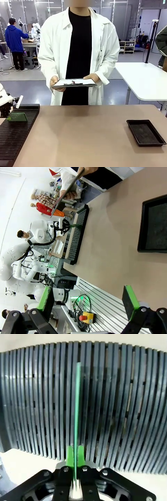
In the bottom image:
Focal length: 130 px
Seen from the camera, which is farther off, the point at [78, 463] or the black slotted rack at [132, 403]?
A) the point at [78, 463]
B) the black slotted rack at [132, 403]
B
Let me know the depth of the point at [166, 462].
A) 159mm
B) 289mm
A
Which is nearer to us in this shot, the point at [22, 460] or the point at [129, 432]?
A) the point at [22, 460]
B) the point at [129, 432]
B
Tell me the distance from the camera to the point at [130, 406].
A) 268mm
B) 146mm
B
What's the camera depth reading for the point at [76, 451]?
A) 35mm
B) 246mm
C) 67mm
D) 129mm
D
Estimate depth: the point at [2, 419].
A) 86mm
B) 184mm
B
Please compute the straight-line distance between the point at [130, 406] and the black slotted rack at [132, 403].
4mm
